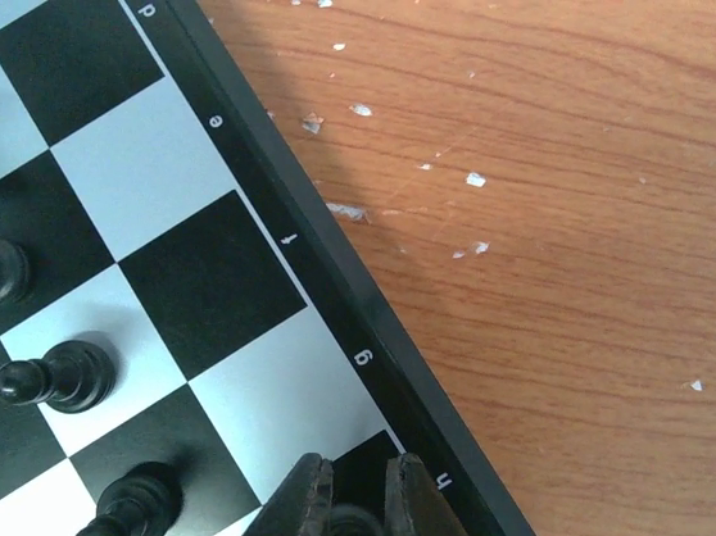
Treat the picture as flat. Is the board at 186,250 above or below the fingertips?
above
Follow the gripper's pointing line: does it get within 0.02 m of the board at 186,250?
no
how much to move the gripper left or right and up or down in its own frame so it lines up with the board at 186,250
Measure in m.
0.040 m to the left, 0.032 m up
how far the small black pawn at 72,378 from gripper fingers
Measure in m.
0.062 m
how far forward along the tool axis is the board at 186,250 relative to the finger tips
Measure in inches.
1.4 in
